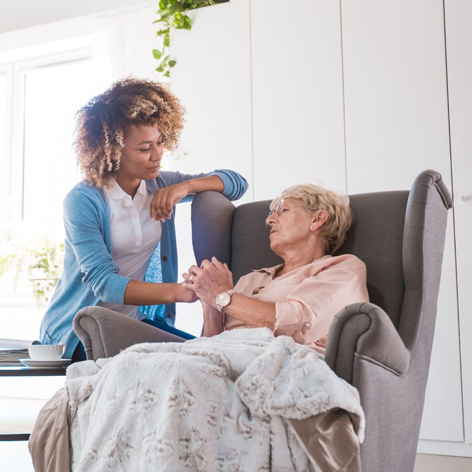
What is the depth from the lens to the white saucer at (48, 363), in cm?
164.6
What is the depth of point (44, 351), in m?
1.66
